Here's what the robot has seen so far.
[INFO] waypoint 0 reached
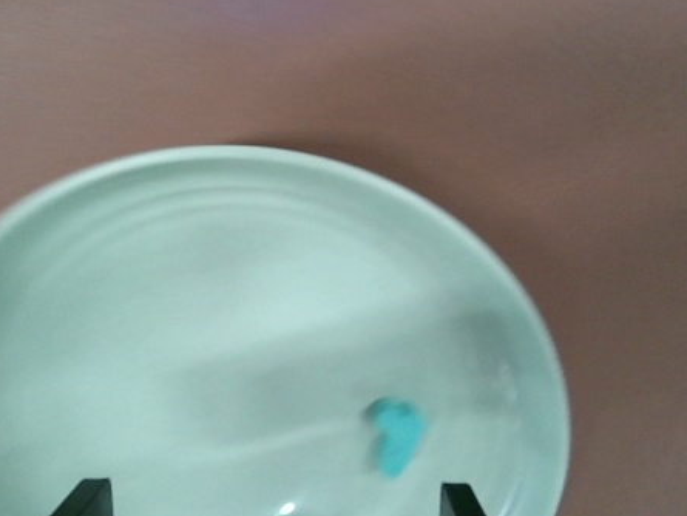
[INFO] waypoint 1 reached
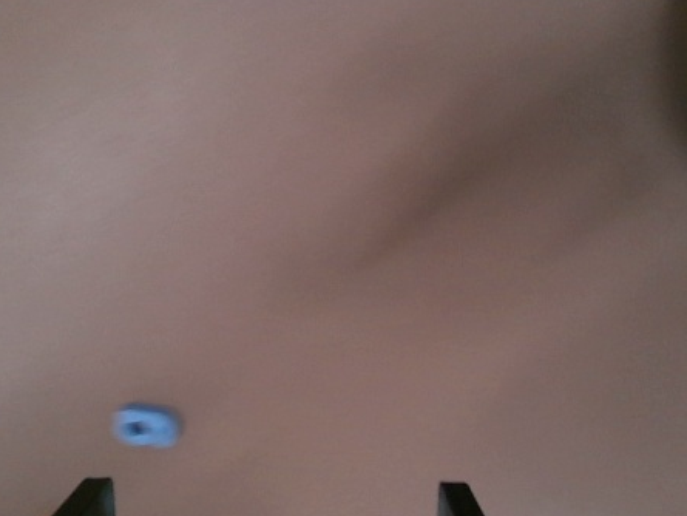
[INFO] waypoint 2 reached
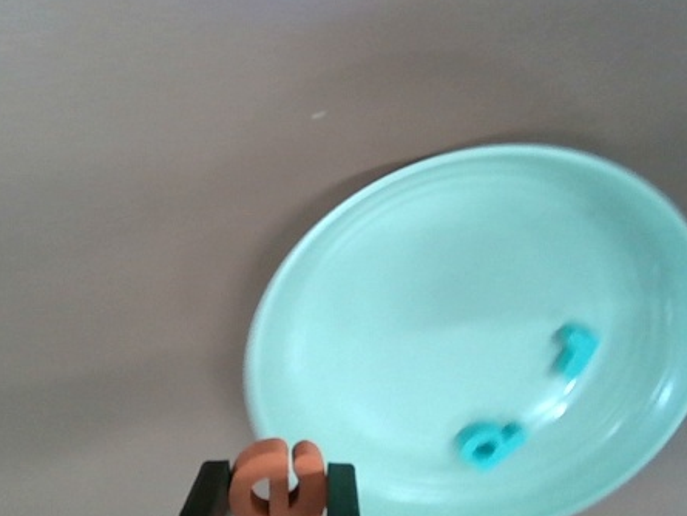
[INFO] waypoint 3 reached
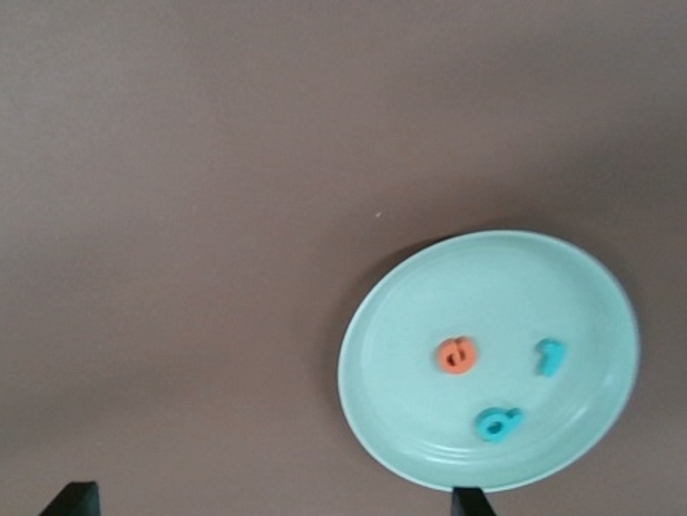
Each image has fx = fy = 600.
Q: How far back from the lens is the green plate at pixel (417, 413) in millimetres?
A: 430 mm
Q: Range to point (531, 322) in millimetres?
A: 410 mm
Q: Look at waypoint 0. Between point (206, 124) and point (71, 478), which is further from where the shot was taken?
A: Point (71, 478)
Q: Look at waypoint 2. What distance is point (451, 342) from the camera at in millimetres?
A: 273 mm
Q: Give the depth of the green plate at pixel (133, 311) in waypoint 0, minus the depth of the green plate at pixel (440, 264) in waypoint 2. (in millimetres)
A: -77 mm
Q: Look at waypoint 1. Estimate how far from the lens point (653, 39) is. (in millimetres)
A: 303 mm
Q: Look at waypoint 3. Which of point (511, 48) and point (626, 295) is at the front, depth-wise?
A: Point (511, 48)
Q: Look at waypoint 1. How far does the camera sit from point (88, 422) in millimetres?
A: 352 mm
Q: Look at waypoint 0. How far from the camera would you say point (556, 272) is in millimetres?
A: 190 mm
